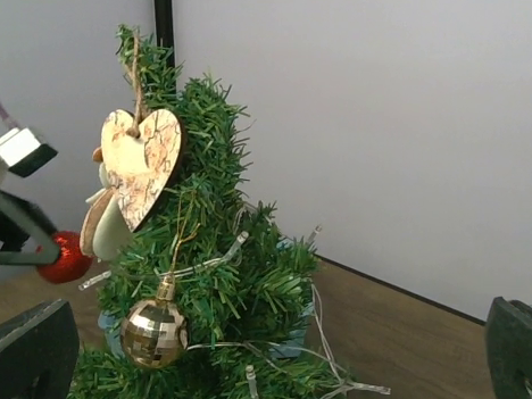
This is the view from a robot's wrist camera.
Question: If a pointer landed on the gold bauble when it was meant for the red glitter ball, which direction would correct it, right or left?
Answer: Left

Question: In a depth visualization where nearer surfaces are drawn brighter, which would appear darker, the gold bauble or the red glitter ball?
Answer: The red glitter ball

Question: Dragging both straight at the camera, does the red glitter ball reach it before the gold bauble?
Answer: No

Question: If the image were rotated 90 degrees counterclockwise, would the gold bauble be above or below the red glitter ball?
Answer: Above

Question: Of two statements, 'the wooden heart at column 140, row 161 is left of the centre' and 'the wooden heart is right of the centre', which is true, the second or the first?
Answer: The first

